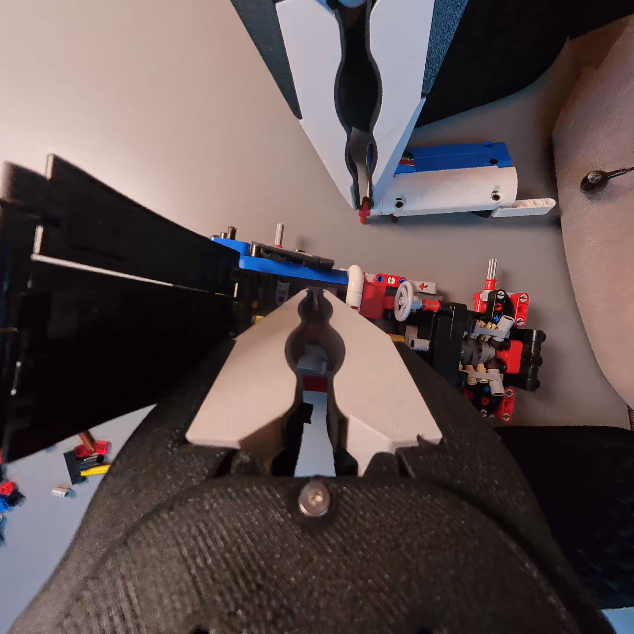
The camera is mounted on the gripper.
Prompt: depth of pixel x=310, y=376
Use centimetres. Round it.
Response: Around 15 centimetres.

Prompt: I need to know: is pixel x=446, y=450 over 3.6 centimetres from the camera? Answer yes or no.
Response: Yes.

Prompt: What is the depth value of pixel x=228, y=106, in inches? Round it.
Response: Around 8 inches.

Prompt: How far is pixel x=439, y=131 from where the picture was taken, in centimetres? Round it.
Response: Around 21 centimetres.

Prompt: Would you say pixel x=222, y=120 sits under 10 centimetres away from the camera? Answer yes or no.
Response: No.

